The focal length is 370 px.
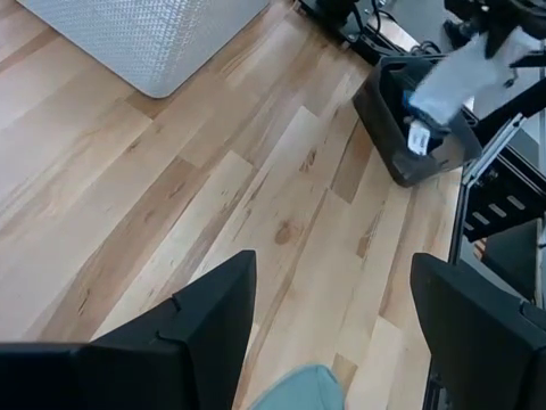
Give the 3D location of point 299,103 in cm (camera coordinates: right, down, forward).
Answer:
(4.1, -15.3, 55.4)

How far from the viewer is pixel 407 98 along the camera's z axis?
570 mm

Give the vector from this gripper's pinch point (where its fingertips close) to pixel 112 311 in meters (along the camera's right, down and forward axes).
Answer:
(-0.163, 0.076, 0.233)

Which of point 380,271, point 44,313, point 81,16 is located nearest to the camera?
point 44,313

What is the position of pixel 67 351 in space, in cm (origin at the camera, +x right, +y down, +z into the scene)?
(-2.0, 1.4, 3.7)

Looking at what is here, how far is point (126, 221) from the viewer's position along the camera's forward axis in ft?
1.24

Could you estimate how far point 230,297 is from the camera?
0.256 ft

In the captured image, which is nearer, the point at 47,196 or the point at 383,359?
the point at 47,196

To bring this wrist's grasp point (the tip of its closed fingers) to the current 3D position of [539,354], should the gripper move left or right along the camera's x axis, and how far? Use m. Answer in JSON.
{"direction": "right", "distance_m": 0.023}

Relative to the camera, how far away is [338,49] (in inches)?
25.71

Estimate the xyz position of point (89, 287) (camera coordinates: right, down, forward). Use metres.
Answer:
(-0.164, 0.074, 0.341)

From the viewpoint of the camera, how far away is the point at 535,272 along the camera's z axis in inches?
86.08

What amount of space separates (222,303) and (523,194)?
84.7 centimetres

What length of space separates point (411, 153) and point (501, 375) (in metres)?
0.51

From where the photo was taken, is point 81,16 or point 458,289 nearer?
point 458,289

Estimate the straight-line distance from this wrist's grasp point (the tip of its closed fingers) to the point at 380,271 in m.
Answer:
0.41

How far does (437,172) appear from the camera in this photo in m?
0.56

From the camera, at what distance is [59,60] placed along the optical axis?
1.367 ft

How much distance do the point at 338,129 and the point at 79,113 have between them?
0.35 metres

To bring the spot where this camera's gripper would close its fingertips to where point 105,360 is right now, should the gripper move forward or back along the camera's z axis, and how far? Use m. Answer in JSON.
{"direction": "back", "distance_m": 0.071}

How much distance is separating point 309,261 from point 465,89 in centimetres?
32.3

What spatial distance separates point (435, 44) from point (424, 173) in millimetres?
353

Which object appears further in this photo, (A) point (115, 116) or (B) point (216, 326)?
(A) point (115, 116)

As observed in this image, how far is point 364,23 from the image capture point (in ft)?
2.21

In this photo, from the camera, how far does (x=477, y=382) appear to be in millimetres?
69

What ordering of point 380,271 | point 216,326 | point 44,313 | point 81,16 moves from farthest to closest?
point 380,271 > point 81,16 > point 44,313 > point 216,326

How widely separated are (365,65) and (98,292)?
22.59 inches
